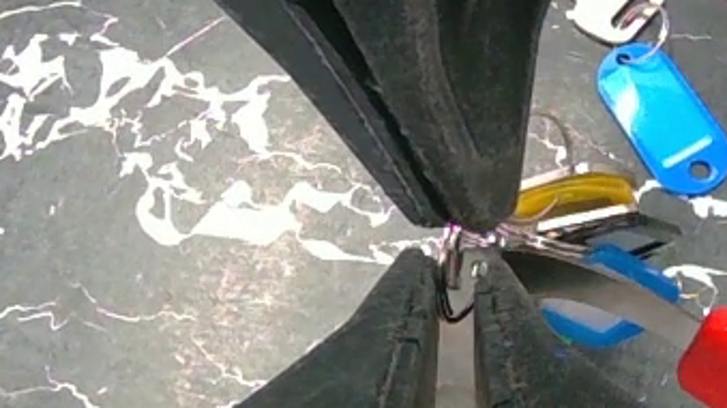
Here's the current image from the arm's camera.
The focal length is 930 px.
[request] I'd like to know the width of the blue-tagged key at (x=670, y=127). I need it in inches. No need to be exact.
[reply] roughly 1 inch
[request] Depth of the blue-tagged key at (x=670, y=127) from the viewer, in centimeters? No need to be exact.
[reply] I'd say 25 centimeters.
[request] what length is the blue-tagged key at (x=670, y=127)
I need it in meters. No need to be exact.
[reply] It measures roughly 0.05 meters.
